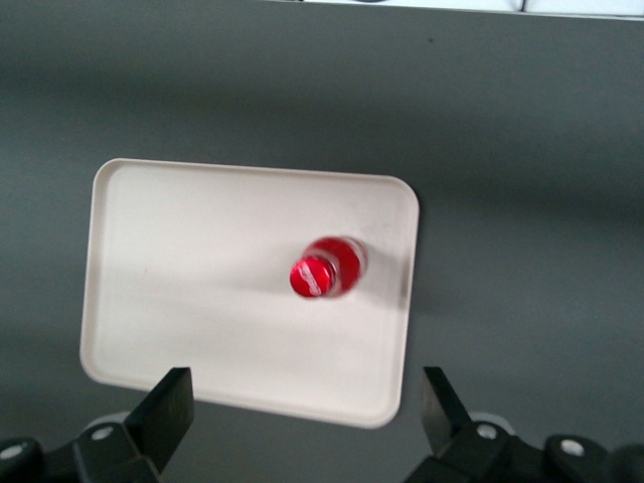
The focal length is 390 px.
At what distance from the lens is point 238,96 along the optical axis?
0.437 meters

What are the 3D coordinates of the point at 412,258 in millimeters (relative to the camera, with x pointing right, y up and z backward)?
(90, -17, -411)

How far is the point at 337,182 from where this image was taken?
1.386 ft

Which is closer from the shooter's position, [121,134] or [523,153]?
[523,153]

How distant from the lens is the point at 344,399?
1.389 feet

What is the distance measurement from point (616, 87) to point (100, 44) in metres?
0.571

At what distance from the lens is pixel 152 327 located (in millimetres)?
453

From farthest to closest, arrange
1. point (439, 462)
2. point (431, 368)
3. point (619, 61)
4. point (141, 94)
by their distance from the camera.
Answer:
point (141, 94), point (619, 61), point (431, 368), point (439, 462)

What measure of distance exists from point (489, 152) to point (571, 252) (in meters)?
0.131

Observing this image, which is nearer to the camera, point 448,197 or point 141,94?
point 448,197

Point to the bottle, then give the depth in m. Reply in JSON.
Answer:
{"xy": [324, 270], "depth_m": 0.296}

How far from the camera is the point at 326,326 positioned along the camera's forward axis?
0.426 m

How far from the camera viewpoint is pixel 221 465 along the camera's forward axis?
0.444 metres

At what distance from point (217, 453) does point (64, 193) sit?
1.182ft

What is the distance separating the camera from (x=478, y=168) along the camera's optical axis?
403mm

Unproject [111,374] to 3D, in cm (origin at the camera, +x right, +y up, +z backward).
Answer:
(-25.8, -15.9, -46.1)

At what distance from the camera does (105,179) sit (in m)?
0.459

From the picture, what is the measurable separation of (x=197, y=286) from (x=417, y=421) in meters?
0.285

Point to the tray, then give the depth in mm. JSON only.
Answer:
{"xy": [202, 273], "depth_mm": 444}
